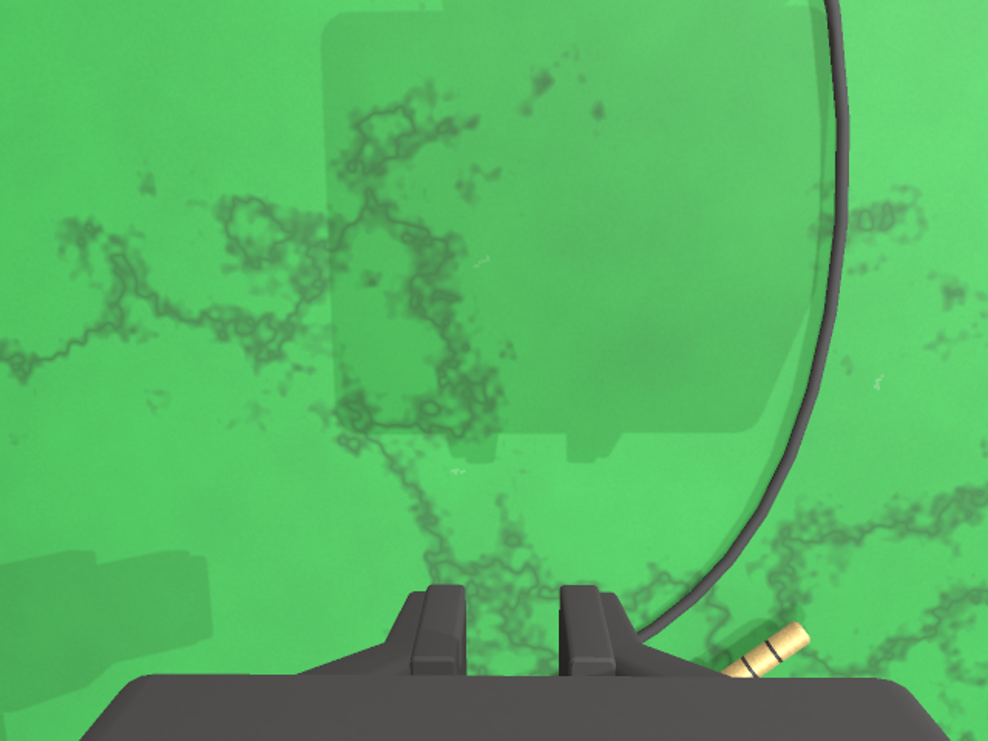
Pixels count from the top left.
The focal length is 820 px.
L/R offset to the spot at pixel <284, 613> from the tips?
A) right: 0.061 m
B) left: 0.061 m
B)
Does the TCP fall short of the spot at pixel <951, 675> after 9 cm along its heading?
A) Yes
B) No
B)
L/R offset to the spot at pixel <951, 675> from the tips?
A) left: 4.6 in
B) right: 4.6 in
B)
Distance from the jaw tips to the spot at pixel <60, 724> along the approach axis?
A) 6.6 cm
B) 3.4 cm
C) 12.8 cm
A)
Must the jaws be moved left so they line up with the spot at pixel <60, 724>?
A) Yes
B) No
A)
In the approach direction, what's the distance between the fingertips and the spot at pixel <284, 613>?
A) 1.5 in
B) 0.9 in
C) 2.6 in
C)
